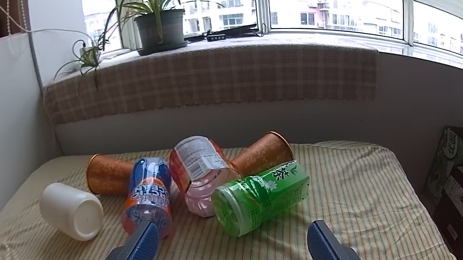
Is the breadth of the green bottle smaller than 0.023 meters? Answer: no
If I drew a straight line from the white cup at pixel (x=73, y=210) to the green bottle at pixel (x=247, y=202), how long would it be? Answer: 0.22 meters
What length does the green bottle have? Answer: 0.13 meters
